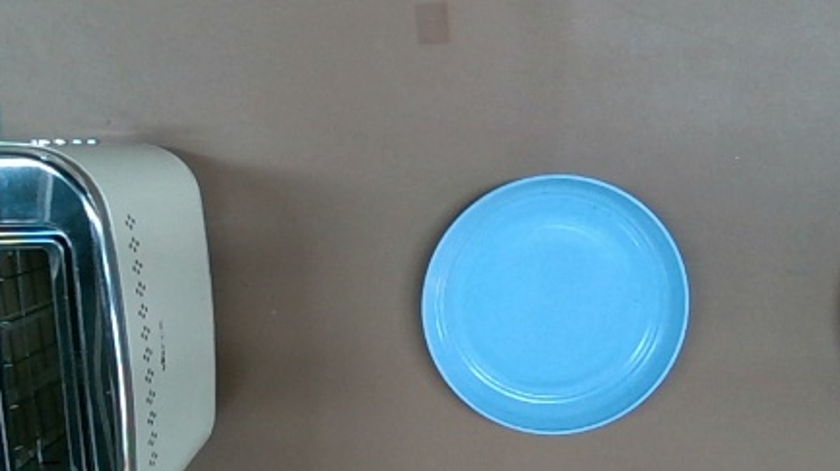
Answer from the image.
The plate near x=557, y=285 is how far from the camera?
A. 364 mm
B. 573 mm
B
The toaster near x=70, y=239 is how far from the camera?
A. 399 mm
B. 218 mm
A
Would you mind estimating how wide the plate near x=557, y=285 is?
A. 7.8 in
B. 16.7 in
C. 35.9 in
A
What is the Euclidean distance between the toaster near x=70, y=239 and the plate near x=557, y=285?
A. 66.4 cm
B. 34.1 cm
B
